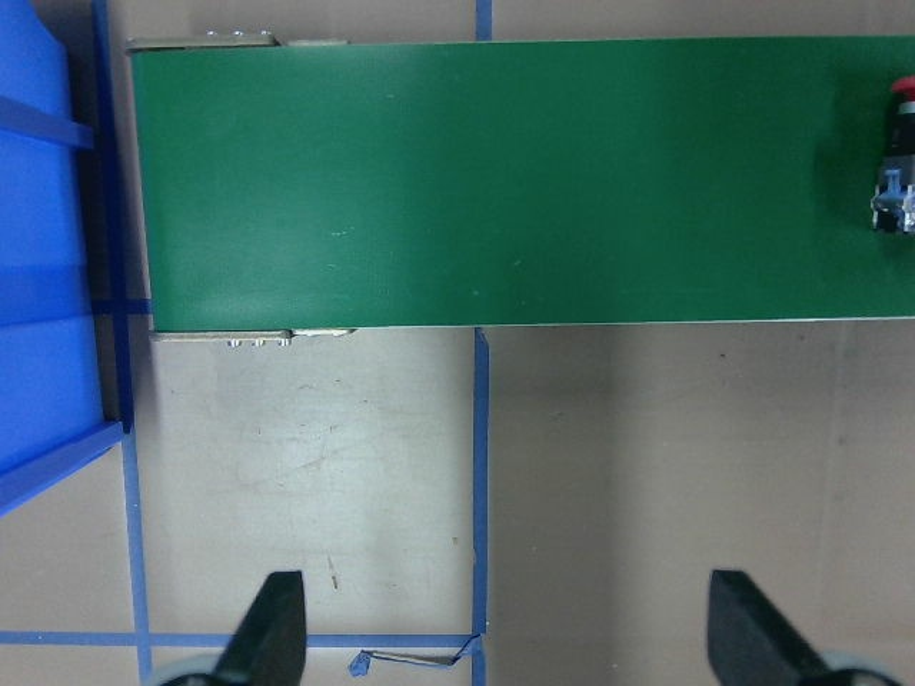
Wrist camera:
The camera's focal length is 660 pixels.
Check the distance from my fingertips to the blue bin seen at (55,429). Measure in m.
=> 0.339 meters.
